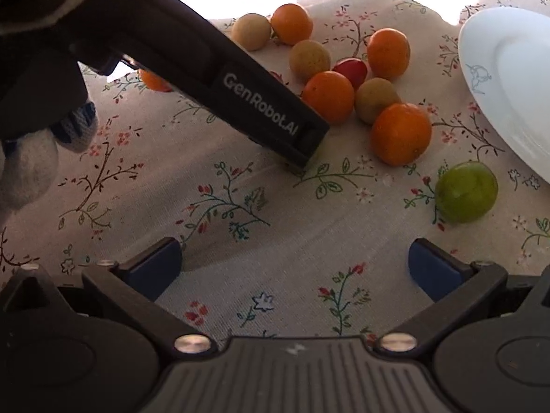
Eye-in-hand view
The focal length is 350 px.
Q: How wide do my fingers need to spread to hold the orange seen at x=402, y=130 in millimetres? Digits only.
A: 30
